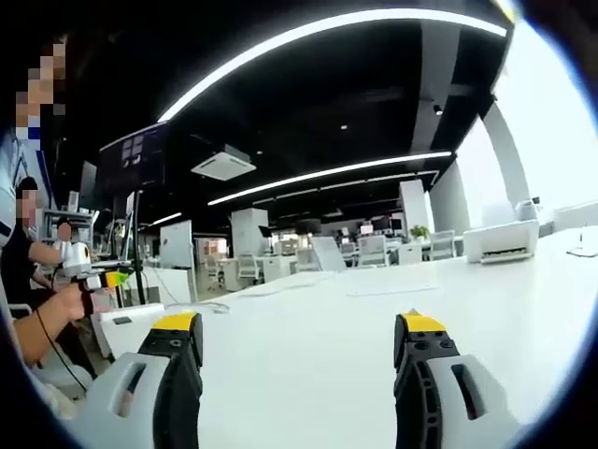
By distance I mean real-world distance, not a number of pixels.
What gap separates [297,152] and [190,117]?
208.6cm

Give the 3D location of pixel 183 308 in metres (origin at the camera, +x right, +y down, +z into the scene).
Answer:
(-0.354, 0.249, 0.498)

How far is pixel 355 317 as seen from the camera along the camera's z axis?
392 mm

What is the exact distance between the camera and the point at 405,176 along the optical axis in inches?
187.67

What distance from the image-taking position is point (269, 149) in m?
3.35

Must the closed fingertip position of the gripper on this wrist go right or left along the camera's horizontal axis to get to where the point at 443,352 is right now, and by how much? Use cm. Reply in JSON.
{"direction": "right", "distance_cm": 5.1}

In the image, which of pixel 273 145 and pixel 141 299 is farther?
pixel 273 145

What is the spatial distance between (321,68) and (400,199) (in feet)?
15.25

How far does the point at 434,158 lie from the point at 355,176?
214.9 centimetres

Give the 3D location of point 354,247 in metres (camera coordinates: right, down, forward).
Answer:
(1.582, 0.557, 5.383)

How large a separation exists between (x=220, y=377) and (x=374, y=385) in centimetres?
18.6

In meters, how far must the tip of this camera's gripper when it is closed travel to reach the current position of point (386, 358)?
0.18

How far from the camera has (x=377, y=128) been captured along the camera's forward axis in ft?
9.41

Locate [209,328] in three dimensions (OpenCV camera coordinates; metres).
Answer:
(-0.194, 0.221, 0.359)

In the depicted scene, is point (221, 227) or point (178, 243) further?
point (221, 227)

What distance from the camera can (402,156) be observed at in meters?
3.56

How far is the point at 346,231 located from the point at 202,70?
4930mm

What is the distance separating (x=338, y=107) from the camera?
7.807 feet

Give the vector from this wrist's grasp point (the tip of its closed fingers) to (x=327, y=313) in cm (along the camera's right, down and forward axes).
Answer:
(6.0, 15.5, 31.8)

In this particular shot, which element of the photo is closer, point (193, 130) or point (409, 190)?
point (193, 130)

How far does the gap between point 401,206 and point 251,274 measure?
4571 millimetres

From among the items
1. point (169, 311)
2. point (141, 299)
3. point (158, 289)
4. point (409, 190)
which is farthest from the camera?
point (409, 190)

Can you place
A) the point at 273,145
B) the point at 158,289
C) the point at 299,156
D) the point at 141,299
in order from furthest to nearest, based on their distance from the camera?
1. the point at 299,156
2. the point at 273,145
3. the point at 158,289
4. the point at 141,299

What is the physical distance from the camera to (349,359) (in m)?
0.22

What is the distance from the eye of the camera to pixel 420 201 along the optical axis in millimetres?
4775

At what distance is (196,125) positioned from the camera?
235.5 cm

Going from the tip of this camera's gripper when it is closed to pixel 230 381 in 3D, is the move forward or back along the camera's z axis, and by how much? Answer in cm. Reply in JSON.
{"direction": "forward", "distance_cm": 5.1}
